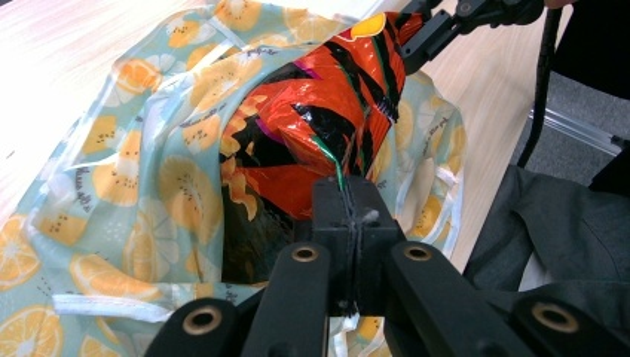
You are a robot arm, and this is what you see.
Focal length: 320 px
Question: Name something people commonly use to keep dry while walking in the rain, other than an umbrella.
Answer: A raincoat

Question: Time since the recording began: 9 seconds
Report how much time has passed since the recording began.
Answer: 9 seconds

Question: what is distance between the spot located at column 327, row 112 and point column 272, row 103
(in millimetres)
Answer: distance from the spot located at column 327, row 112 to point column 272, row 103 is roughly 22 millimetres

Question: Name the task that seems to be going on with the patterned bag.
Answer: Moving a shiny item into or out of it

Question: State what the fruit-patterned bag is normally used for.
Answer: It is normally used for holding and carrying things.

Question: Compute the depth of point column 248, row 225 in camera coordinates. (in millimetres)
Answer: The estimated depth of point column 248, row 225 from the camera is 148 millimetres.

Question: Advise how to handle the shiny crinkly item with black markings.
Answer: Grip it gently by an edge so the thin, shiny material doesn't tear.

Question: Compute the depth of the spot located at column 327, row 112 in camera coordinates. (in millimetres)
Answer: The distance from the camera to the spot located at column 327, row 112 is 122 millimetres.

